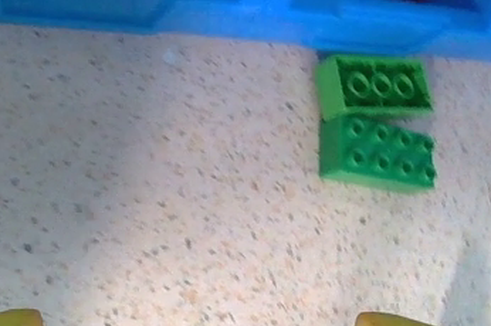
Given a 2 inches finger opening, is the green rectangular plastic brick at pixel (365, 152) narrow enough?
yep

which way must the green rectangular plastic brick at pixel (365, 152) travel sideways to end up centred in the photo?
left

